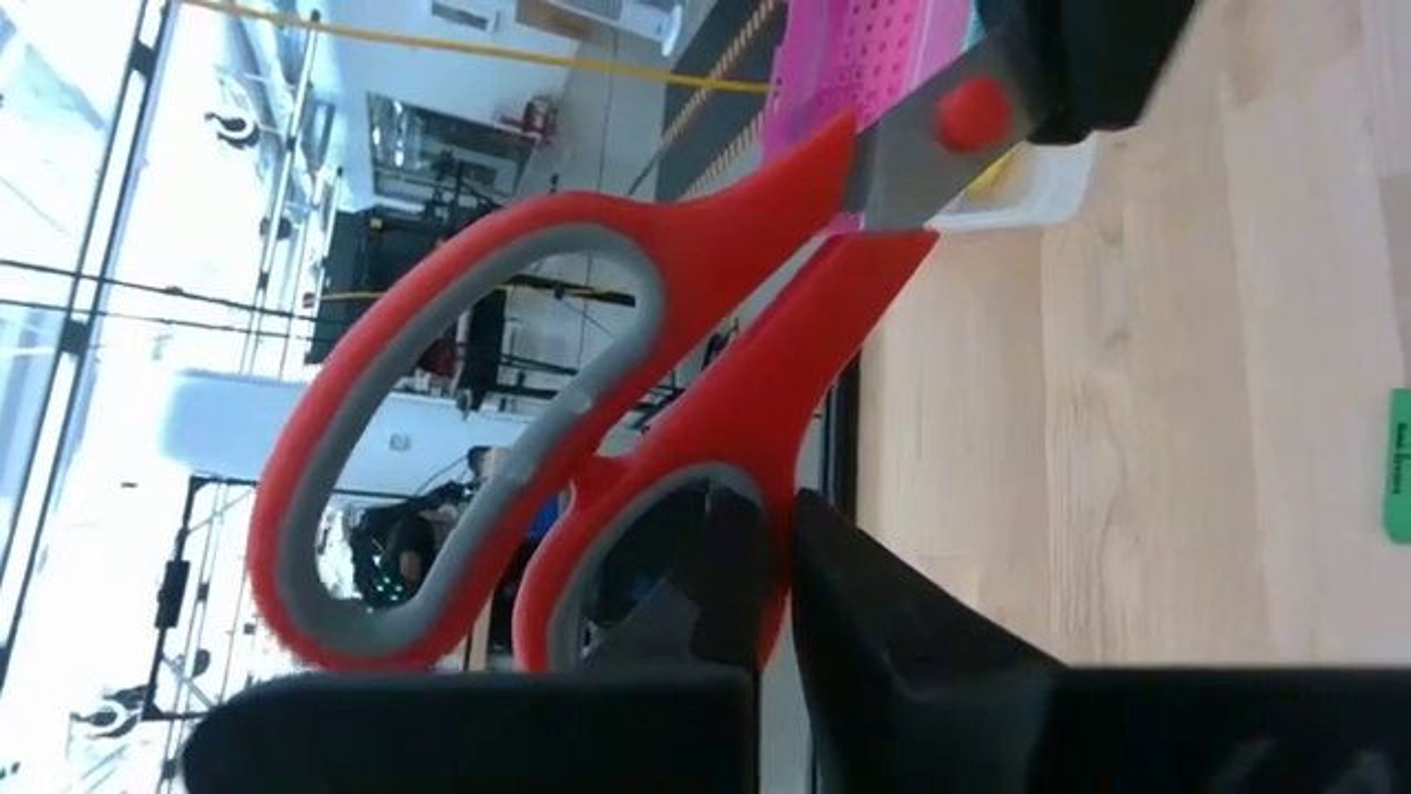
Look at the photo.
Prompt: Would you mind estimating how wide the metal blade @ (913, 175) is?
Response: 1.5 cm.

